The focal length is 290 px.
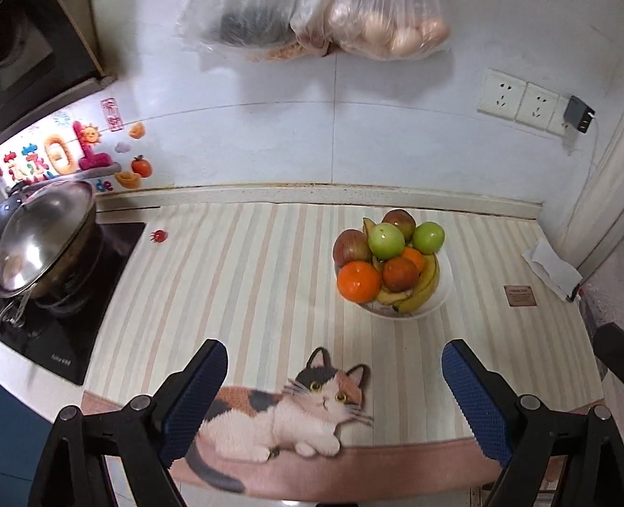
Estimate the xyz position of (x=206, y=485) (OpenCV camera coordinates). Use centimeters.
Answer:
(-15.3, 31.6, 28.4)

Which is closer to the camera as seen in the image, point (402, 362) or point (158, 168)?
point (402, 362)

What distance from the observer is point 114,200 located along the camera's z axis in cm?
63.8

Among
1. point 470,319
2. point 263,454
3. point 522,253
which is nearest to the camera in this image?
point 263,454

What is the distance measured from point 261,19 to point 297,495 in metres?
0.597

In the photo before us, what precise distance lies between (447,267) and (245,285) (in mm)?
357

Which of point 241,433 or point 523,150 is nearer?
point 241,433

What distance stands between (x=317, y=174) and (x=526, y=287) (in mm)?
496

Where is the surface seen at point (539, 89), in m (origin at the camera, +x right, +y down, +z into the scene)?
(0.416, -0.314, 0.351)

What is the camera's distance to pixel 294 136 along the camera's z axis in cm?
52.0

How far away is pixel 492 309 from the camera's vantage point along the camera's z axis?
44.4cm

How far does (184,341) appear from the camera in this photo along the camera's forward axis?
43.0 centimetres

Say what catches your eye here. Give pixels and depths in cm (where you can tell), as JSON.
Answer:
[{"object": "white plate", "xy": [446, 272], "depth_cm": 46.8}, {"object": "orange", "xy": [358, 280], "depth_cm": 40.8}, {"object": "lidded wok", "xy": [42, 242]}, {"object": "small brown card", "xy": [519, 295], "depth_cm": 45.8}]

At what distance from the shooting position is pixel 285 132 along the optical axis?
514 mm

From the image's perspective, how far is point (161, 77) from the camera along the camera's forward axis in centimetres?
41.2

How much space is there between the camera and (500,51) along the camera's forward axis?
1.061ft

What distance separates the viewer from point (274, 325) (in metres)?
0.448

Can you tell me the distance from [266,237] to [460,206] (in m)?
0.439
